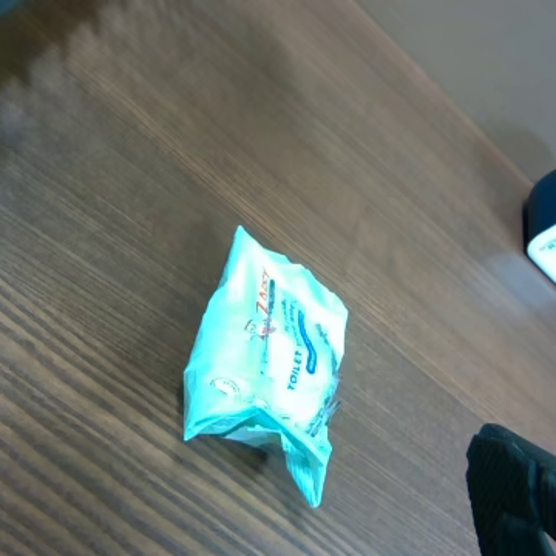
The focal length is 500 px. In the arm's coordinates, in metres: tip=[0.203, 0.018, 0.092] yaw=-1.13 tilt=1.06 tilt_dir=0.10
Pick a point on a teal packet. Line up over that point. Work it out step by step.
Teal packet: at (260, 376)
Going straight down, the gripper lands at: (43, 500)
Gap right in the image ≈ 0.074 m
Gap up in the image ≈ 0.051 m
Image right, in the arm's axes = (cos(yaw), sin(yaw)) = (cos(-1.13), sin(-1.13)) = (0.427, -0.904)
Image up, in the arm's axes = (-sin(yaw), cos(yaw)) = (0.904, 0.427)
Move = gap right × image right + gap up × image up = 0.074 × (0.427, -0.904) + 0.051 × (0.904, 0.427) = (0.078, -0.045) m
Target = tip + move = (0.203, 0.018) + (0.078, -0.045) = (0.281, -0.027) m
Length of the move = √(0.078² + (-0.045)²) = 0.090 m
Lined up before moving (within 0.02 m)? 0.090 ≥ 0.02, so no
